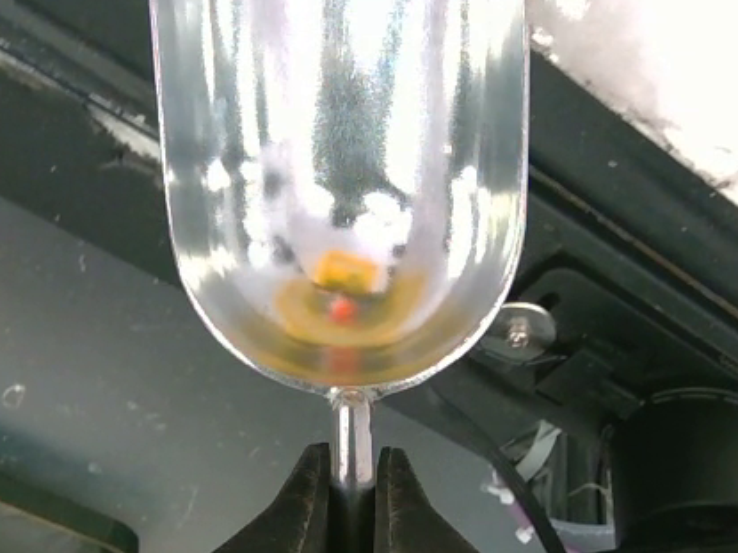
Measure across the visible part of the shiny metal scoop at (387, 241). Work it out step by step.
Real size ~ 5.7 cm
Edges: (173, 241), (520, 241)
Apparent size = 520 - 173 = 347 px
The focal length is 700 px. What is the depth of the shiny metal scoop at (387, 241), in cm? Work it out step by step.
Distance = focal length * real size / apparent size = 700 * 5.7 / 347 = 11.5 cm
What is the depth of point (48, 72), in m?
0.230
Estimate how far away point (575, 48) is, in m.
0.200
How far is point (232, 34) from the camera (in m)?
0.104
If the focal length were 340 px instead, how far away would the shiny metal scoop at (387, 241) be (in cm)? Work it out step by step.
Distance = focal length * real size / apparent size = 340 * 5.7 / 347 = 5.6 cm
